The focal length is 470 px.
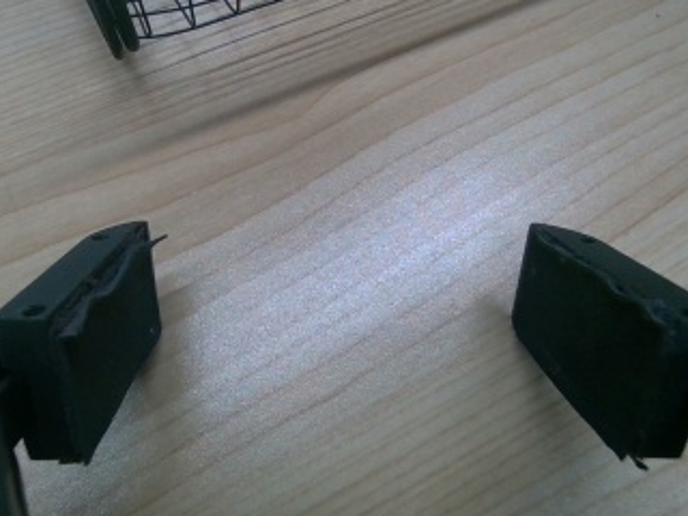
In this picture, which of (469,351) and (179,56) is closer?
(469,351)

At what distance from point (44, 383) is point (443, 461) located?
0.243 feet

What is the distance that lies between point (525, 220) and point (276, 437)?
7.9cm

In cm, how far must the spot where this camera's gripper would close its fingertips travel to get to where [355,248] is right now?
0.5

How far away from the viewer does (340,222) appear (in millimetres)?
116

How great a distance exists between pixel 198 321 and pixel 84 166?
0.054 metres

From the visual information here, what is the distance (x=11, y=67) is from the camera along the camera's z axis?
5.11 inches

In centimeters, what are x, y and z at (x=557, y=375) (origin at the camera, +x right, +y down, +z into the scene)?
(3.8, 2.1, 8.6)

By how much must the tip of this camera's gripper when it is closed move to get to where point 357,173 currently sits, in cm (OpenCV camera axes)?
(0.2, -2.4, 1.1)

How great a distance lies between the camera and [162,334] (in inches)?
3.97

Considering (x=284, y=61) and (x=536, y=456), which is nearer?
(x=536, y=456)

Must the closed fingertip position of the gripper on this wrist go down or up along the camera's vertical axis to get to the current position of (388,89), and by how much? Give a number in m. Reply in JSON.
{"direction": "up", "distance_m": 0.051}

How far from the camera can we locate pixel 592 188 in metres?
0.126

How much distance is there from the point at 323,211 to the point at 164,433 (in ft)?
0.203

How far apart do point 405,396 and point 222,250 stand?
5.3cm

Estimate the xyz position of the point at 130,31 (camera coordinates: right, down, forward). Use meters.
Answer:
(-0.059, -0.062, 0.123)

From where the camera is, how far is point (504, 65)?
143 mm

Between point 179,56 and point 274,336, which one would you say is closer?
point 274,336

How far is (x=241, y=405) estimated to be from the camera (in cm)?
9.6

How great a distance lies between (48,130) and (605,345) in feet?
0.455

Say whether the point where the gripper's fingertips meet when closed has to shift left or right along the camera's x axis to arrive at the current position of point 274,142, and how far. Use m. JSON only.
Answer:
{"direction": "left", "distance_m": 0.020}

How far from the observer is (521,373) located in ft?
0.342

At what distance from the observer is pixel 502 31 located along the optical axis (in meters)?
0.149

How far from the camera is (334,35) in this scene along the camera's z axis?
0.144 metres

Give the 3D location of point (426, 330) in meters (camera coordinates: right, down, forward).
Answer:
(0.018, 0.016, 0.106)
